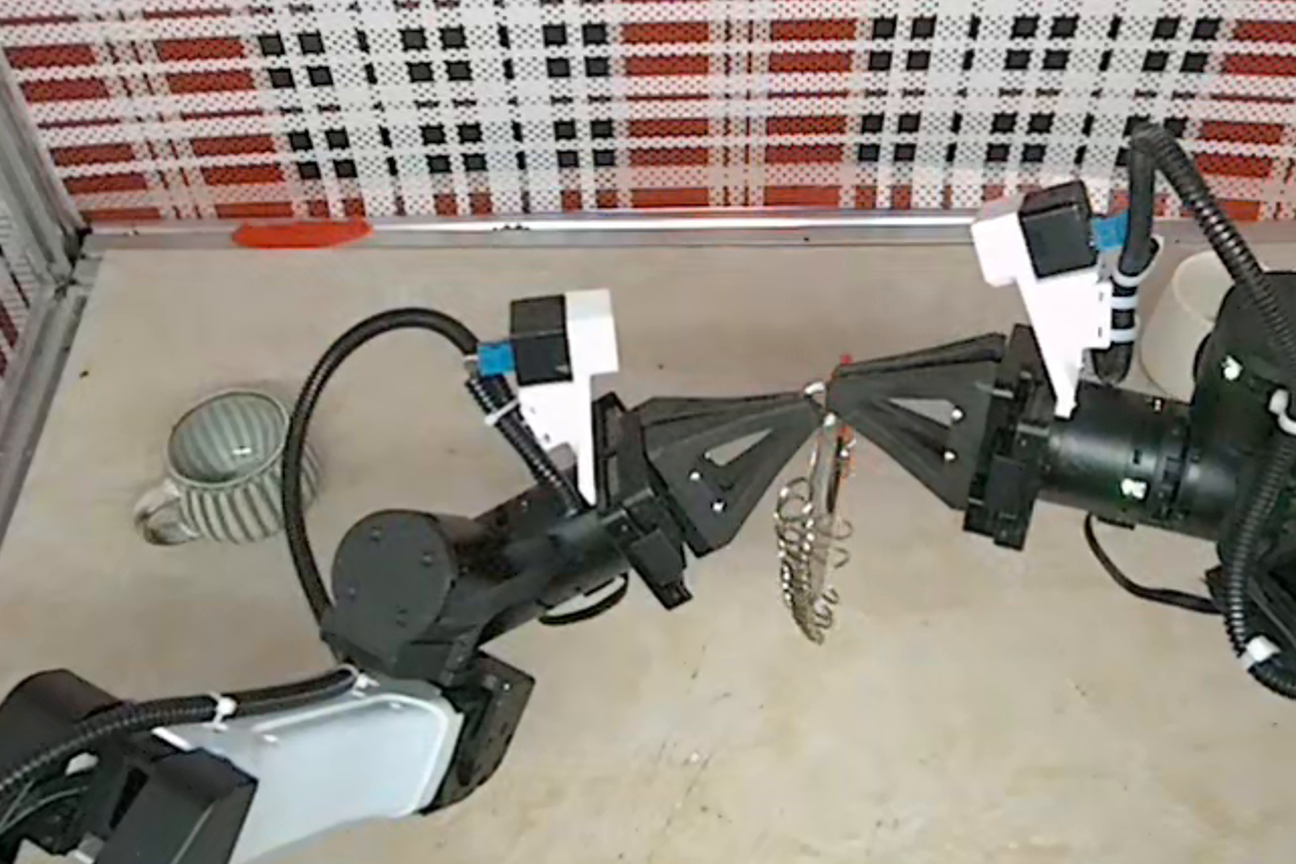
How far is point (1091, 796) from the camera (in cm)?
92.8
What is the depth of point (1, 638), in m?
1.01
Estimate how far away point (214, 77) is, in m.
1.18
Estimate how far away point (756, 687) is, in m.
0.97
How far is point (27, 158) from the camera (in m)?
1.19
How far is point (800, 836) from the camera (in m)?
0.91
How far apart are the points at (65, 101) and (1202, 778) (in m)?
0.99
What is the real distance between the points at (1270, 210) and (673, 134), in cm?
52.0
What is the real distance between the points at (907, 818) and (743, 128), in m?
0.59
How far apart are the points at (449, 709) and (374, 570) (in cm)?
7.9
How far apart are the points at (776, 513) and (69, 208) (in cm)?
84.1
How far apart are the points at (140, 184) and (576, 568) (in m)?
0.76
